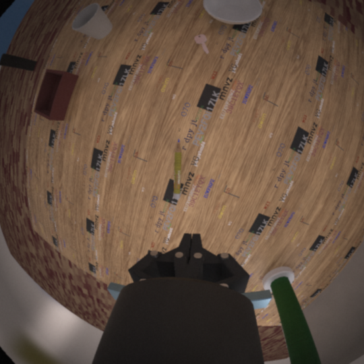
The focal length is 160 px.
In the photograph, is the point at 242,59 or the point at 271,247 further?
the point at 271,247

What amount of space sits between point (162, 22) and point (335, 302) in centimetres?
90.8

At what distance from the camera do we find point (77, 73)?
287 mm

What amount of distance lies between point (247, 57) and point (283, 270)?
483 millimetres

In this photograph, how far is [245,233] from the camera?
0.312 m

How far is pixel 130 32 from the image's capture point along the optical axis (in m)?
0.241

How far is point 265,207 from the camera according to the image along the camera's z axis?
0.949ft

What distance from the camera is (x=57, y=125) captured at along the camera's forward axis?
332 millimetres

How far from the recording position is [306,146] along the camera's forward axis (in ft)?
0.791

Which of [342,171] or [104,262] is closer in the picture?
[342,171]

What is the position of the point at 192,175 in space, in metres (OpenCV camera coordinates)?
(0.019, -0.012, 0.300)

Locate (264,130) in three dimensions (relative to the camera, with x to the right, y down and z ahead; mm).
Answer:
(145, -93, 253)

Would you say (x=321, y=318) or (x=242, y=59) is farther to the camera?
(x=321, y=318)

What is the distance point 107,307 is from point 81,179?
2590mm

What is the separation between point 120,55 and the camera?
0.856ft

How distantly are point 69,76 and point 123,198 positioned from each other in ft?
1.054

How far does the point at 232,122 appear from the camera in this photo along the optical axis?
261mm
